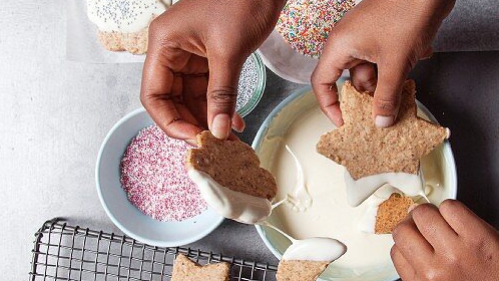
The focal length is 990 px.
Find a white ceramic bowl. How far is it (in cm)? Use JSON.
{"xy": [338, 267], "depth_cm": 72.8}
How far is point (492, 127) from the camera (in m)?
0.773
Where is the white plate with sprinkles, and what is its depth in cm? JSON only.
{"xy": [318, 4], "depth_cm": 74.3}
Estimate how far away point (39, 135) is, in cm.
81.0
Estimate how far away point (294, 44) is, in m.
0.749
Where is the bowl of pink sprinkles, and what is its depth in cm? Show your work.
Position in the image: (150, 185)
Edge pixels: (113, 126), (187, 245)
Apparent size = √((187 − 113)² + (245 − 126)²) = 140 px
True size ≈ 10.7 cm
Depth = focal length × true size / apparent size = 990 × 10.7 / 140 = 75.7 cm
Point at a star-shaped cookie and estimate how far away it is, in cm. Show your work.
Position in the image: (379, 139)
Edge pixels: (318, 139), (447, 135)
Apparent size = √((447 − 318)² + (139 − 135)²) = 129 px
True size ≈ 8.8 cm
Depth = focal length × true size / apparent size = 990 × 8.8 / 129 = 67.5 cm
